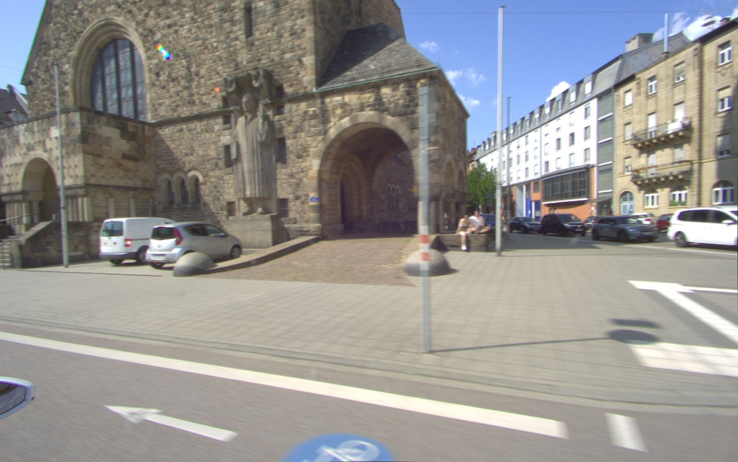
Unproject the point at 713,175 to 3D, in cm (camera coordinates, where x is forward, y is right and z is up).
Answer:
(3187, 2902, 506)

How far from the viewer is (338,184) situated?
1832 cm

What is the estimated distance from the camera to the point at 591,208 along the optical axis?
4889 cm

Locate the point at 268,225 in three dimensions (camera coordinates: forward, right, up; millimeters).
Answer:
(17262, -4621, 561)

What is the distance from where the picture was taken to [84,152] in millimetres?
17518

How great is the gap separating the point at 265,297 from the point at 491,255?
27.3ft

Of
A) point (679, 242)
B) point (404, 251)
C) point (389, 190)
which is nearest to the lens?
point (404, 251)

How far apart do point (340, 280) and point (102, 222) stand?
1481 cm

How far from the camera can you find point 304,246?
1561cm

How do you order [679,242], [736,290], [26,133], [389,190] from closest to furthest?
1. [736,290]
2. [679,242]
3. [26,133]
4. [389,190]

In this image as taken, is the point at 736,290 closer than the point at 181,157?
Yes

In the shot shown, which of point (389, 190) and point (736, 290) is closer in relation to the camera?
point (736, 290)

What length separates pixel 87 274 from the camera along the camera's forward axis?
12.7 metres

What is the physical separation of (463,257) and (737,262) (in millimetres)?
7881

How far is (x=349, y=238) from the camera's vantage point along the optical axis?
729 inches

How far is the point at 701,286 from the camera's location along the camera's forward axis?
8.10 metres

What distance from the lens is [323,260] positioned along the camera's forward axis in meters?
13.0

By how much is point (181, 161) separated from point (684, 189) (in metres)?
43.8

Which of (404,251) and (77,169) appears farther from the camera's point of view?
(77,169)

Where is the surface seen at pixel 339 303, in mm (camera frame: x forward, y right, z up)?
(7189, -573, -1206)

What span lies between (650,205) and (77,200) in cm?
4745

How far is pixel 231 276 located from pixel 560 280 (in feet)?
29.0

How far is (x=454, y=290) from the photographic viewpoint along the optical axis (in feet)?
26.7
